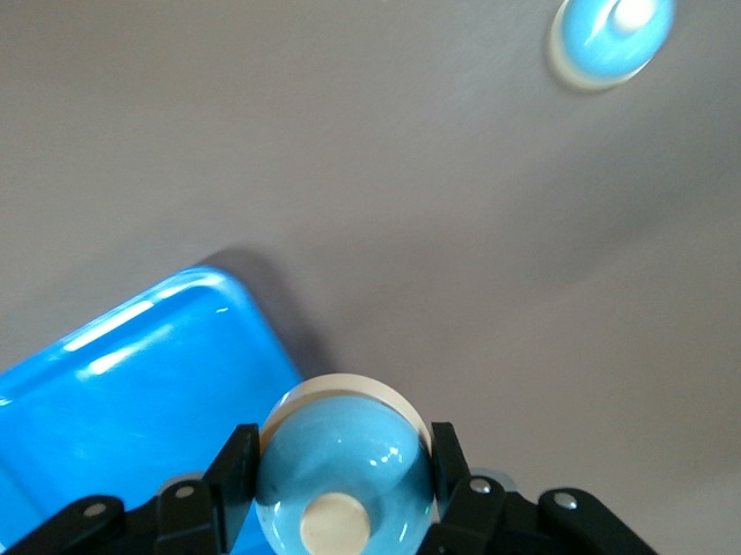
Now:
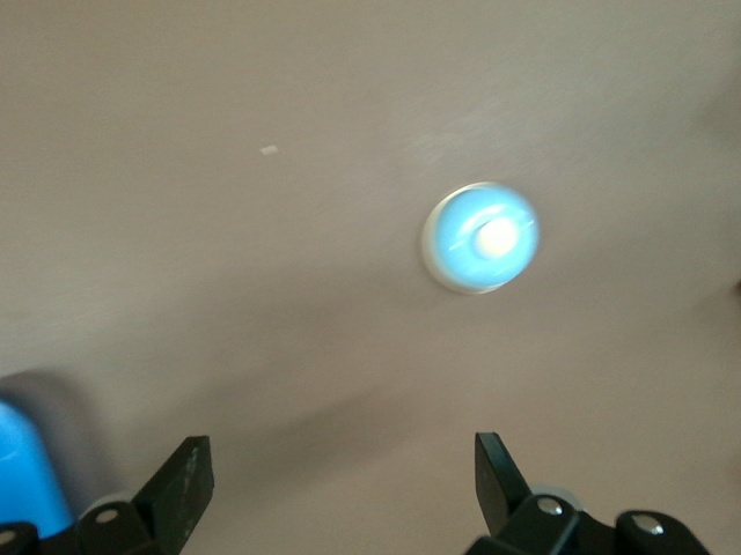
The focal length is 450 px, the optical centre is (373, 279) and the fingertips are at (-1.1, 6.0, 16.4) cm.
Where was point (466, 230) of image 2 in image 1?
[602, 14]
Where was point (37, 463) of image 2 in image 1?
[251, 314]
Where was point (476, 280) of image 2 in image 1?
[611, 70]
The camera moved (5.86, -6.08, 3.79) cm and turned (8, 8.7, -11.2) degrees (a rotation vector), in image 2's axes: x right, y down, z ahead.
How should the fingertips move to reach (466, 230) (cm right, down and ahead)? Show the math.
In image 1: (602, 14)
Lens distortion: small
Without the rotation = (602, 14) rotated by (-8, -8.7, 11.2) degrees = (546, 142)
Parallax in y = 142 - 230 = -88 px
Pixels from centre = 142 - 279 = -137 px
Depth = (focal length * move down - pixels from centre * move ahead) / parallax = (450 * (-6.08) - (-137) * 3.79) / (-88) = (-2736 - (-519.23)) / (-88) = -2216.77 / (-88) = 25.2 cm
Right of the camera = (x - centre x) * depth / focal length = (466 - 373) * 25.2 / 450 = 5.2 cm
Down from the camera = (y - centre y) * depth / focal length = (230 - 279) * 25.2 / 450 = -2.7 cm
From the fingertips = (right, down, depth) - fingertips = (5.2, -2.7, 25.2) - (-1.1, 6.0, 16.4) = (6.3, -8.7, 8.8) cm
Would closing now pinch that exact spot? no
